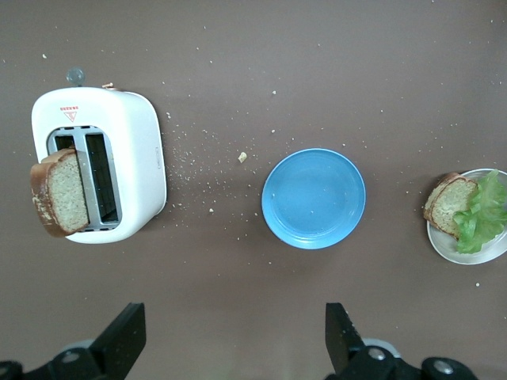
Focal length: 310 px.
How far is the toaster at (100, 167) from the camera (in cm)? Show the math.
Real size ≈ 21.5 cm
Opposite edges: (90, 87), (110, 241)
Apparent size = √((110 - 90)² + (241 - 87)²) = 155 px
Depth = focal length · real size / apparent size = 310 · 21.5 / 155 = 43.0 cm
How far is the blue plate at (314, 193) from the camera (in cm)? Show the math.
Real size ≈ 19.8 cm
Opposite edges: (261, 199), (365, 199)
Apparent size = 365 - 261 = 104 px
Depth = focal length · real size / apparent size = 310 · 19.8 / 104 = 59.0 cm
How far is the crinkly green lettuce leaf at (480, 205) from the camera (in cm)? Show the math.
Real size ≈ 14.0 cm
Opposite edges: (480, 179), (480, 249)
Apparent size = 249 - 179 = 70 px
Depth = focal length · real size / apparent size = 310 · 14.0 / 70 = 62.0 cm
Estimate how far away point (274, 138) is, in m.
0.577
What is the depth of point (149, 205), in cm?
48.9
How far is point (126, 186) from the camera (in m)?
0.429
